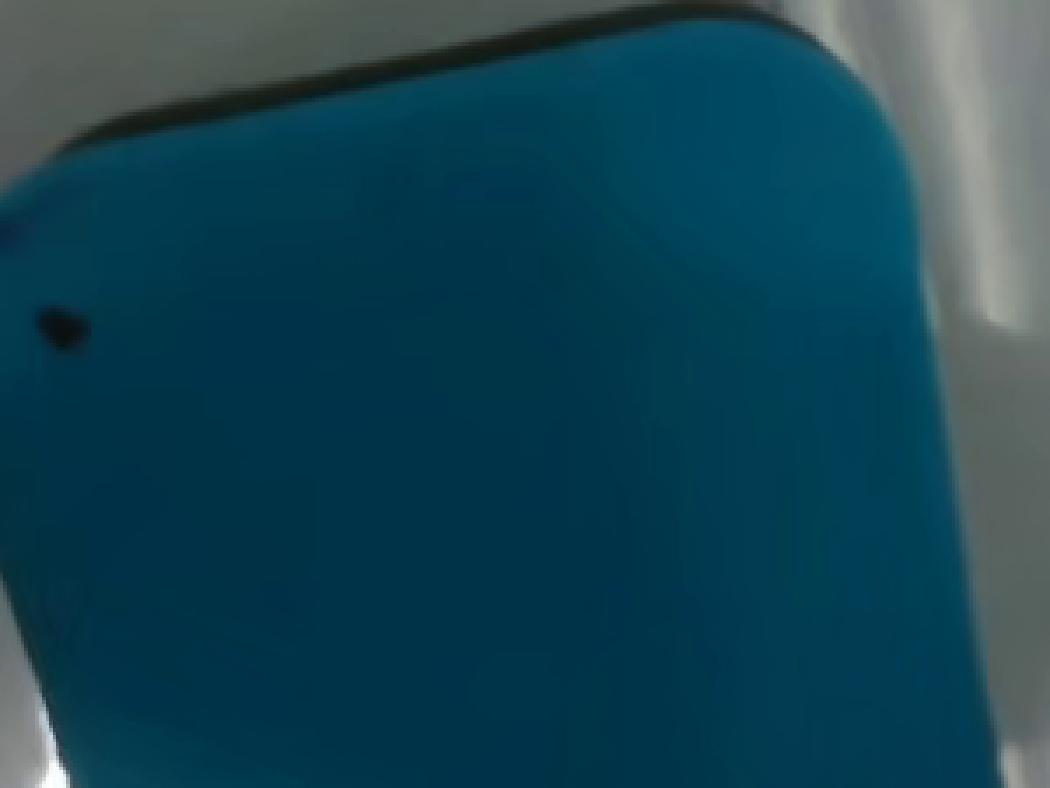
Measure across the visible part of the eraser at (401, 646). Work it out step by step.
Actual size ≈ 4.9 cm
Edges: (48, 703), (964, 556)
Apparent size = √((964 − 48)² + (703 − 556)²) = 928 px
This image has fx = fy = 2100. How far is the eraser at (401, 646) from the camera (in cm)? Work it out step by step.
Distance from the camera = focal length × actual size ÷ apparent size = 2100 × 4.9 ÷ 928 = 11.1 cm
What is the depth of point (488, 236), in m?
0.107
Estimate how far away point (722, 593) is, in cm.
11.1
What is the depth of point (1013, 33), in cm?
12.2
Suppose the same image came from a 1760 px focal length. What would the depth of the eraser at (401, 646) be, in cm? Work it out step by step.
Distance from the camera = focal length × actual size ÷ apparent size = 1760 × 4.9 ÷ 928 = 9.3 cm
